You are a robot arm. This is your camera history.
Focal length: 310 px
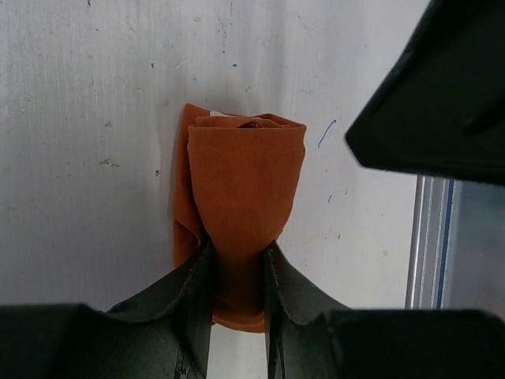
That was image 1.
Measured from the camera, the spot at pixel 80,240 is 11.7 cm away.
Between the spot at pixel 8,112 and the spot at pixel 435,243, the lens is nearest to the spot at pixel 8,112.
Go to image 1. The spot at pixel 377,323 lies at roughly 3.3 cm from the camera.
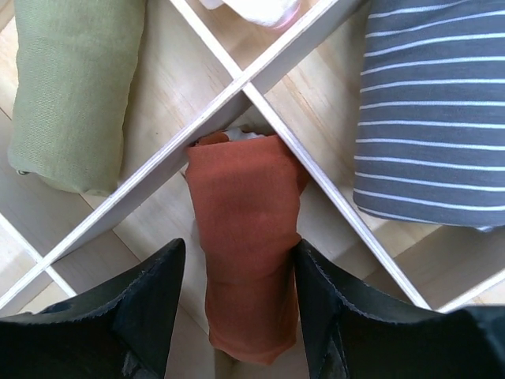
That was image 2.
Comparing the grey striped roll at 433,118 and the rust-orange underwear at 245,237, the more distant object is the rust-orange underwear.
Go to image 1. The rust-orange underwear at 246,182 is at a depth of 11.6 cm.
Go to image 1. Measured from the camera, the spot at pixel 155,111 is 12.9 cm away.
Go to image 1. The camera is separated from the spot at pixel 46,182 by 10.8 cm.
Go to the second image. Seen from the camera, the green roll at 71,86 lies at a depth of 11.1 cm.
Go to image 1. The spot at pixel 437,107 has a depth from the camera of 6.9 cm.
